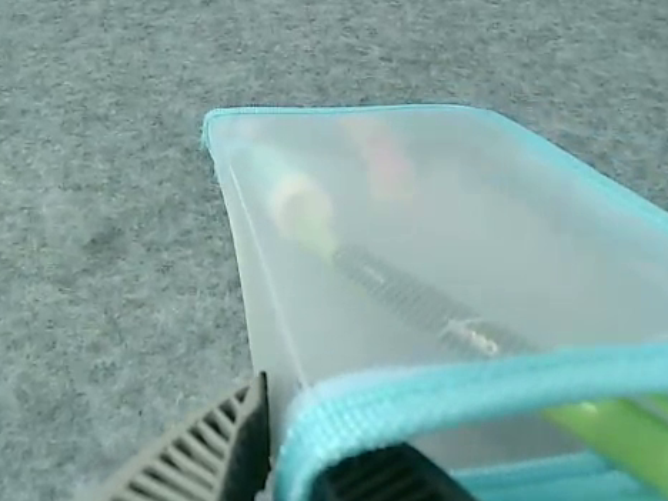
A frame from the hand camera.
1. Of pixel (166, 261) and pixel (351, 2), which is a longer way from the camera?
pixel (351, 2)
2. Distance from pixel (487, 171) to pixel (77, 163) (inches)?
roughly 6.9 inches
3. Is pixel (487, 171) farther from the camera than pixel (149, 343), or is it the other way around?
pixel (487, 171)
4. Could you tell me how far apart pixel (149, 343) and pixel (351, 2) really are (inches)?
roughly 9.0 inches
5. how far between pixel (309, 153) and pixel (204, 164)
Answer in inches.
roughly 1.9 inches
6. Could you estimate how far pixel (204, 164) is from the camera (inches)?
roughly 11.1 inches
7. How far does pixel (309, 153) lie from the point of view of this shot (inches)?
roughly 10.6 inches
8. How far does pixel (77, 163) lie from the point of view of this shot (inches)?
roughly 11.1 inches
